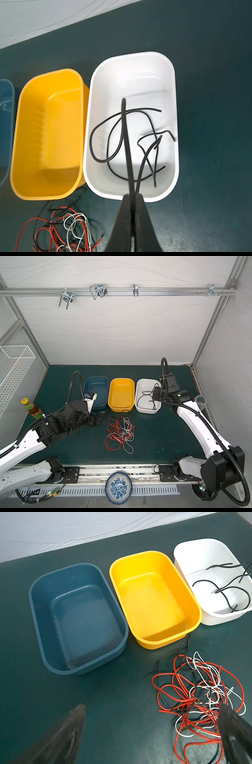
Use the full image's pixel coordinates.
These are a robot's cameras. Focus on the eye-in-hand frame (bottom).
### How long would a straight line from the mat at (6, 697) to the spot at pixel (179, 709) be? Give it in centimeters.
Somewhere around 34.7 centimeters.

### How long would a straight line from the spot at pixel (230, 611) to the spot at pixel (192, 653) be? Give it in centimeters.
Somewhere around 16.5 centimeters.

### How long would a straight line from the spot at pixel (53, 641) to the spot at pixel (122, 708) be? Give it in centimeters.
Somewhere around 20.0 centimeters.

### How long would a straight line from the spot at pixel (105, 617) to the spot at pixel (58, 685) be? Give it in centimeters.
Somewhere around 17.4 centimeters.

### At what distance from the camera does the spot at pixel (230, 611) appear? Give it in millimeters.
Its depth is about 341 millimeters.

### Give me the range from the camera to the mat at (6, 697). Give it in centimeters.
The mat at (6, 697) sits about 33.2 centimeters away.

